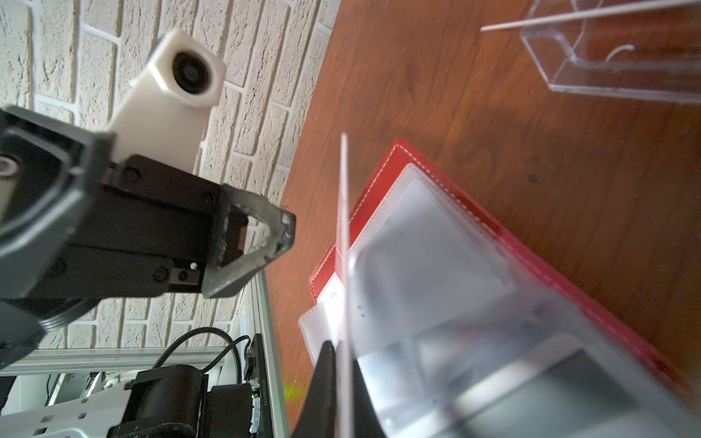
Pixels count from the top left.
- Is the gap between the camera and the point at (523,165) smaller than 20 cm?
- yep
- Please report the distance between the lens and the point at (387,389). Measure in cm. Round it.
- 9 cm
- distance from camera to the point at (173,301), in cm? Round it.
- 58 cm
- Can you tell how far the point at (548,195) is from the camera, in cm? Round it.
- 10 cm
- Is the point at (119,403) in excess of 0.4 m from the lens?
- nope
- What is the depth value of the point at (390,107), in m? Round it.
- 0.21 m
